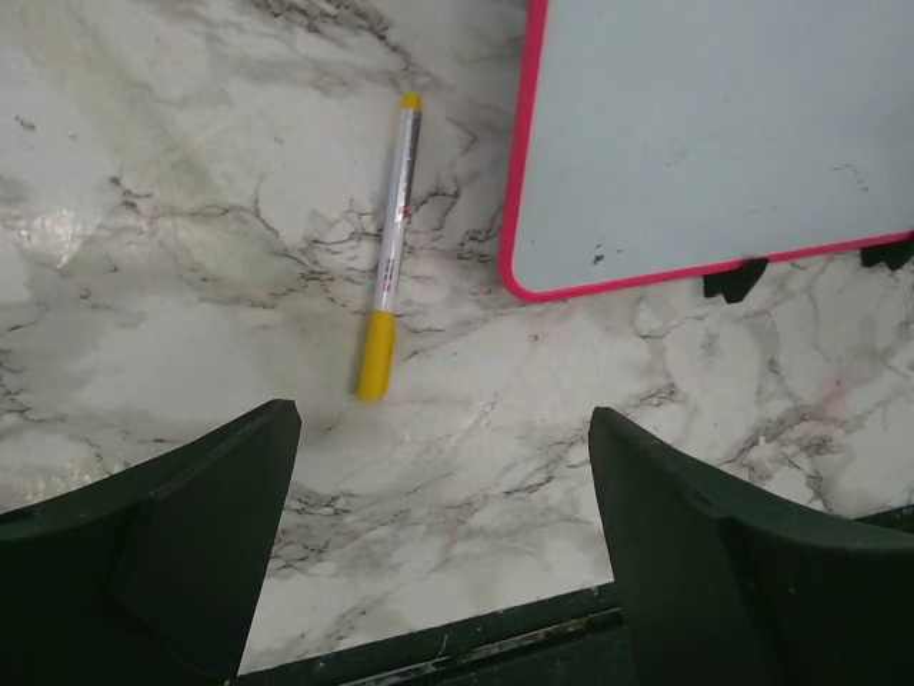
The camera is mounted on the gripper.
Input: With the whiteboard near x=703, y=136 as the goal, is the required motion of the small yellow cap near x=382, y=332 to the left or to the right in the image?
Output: right
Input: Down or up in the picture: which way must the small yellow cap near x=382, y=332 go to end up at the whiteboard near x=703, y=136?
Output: up
